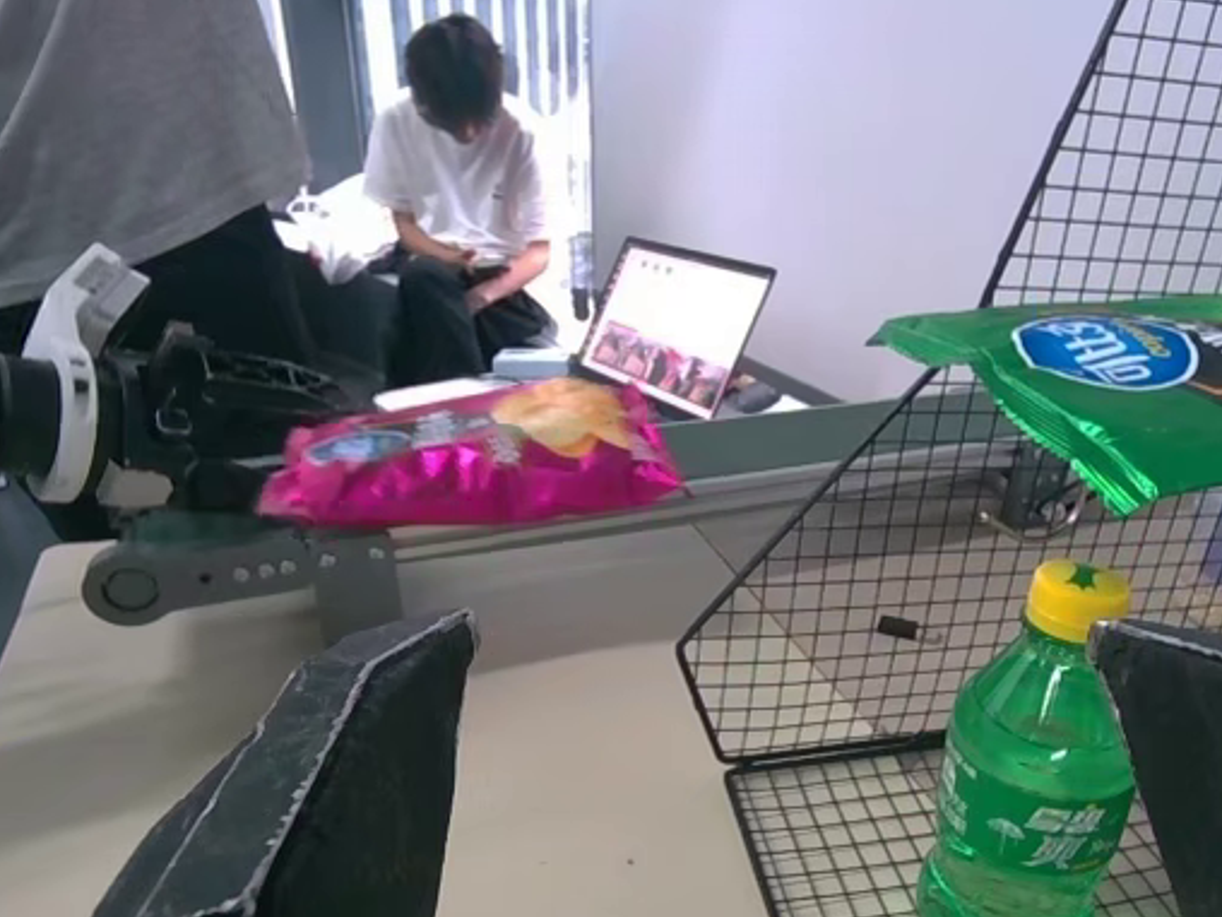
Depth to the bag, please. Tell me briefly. That's 45.9 centimetres.
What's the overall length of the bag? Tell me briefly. 19.6 centimetres.
